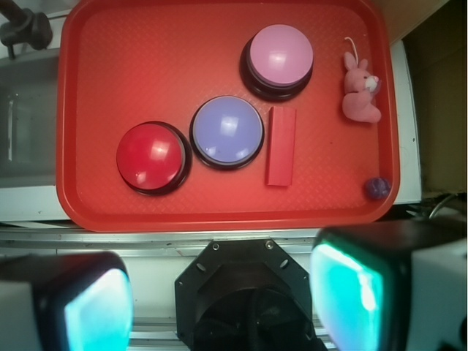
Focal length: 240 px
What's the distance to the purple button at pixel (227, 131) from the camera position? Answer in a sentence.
From where the picture was taken, the purple button at pixel (227, 131) is about 9.7 inches away.
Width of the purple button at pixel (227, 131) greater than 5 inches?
no
